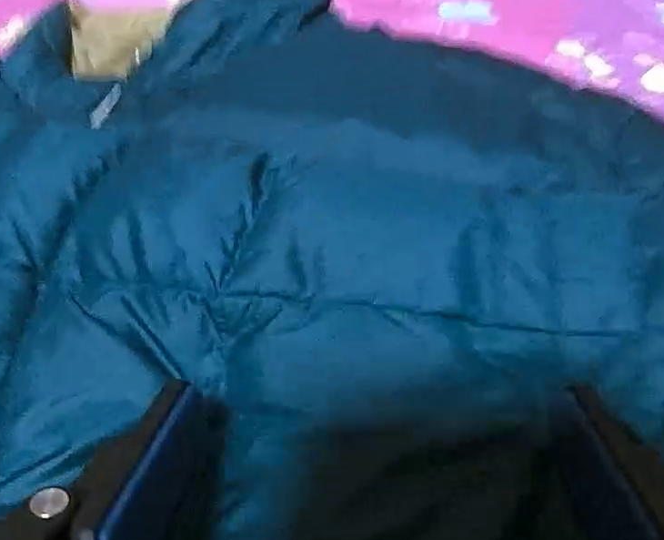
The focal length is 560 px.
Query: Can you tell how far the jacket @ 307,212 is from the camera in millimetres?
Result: 145 mm
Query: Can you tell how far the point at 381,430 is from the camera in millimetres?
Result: 116 mm
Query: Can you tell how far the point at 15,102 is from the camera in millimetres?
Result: 240 mm
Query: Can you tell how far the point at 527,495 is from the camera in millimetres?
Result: 105 mm
